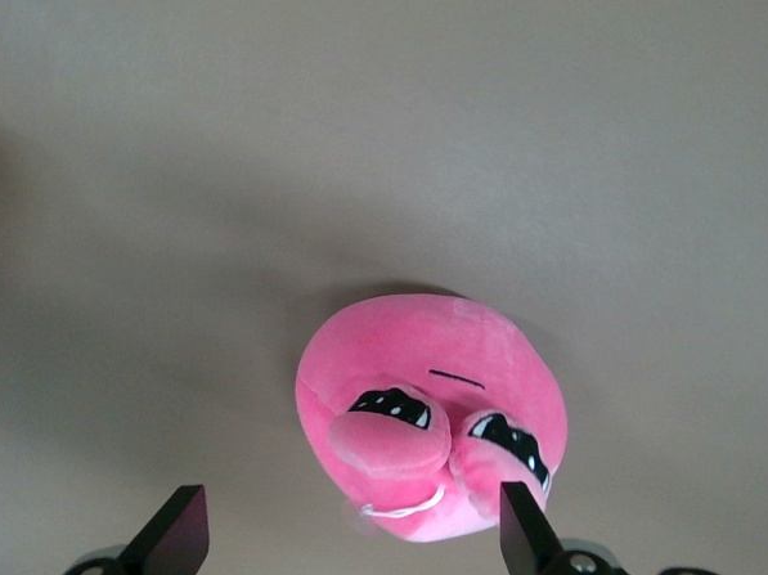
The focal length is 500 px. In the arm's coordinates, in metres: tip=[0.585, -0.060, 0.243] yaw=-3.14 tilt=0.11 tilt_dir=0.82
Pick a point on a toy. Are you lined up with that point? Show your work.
Toy: pixel (427, 412)
Spot straight below the gripper: (378, 386)
Error right in the picture ≈ 0.026 m
Error up in the picture ≈ -0.007 m
Picture right, in the arm's axes = (cos(yaw), sin(yaw)) = (cos(-3.14), sin(-3.14)) = (-1.000, -0.002)
Picture up, in the arm's axes = (-sin(yaw), cos(yaw)) = (0.002, -1.000)
Move = error right × picture right + error up × picture up = 0.026 × (-1.000, -0.002) + (-0.007) × (0.002, -1.000) = (-0.026, 0.007) m
New position = tip + move = (0.585, -0.060) + (-0.026, 0.007) = (0.559, -0.053) m
Distance to move = √((-0.026)² + 0.007²) = 0.027 m
Lined up (within 0.02 m)? 0.027 ≥ 0.02, so no
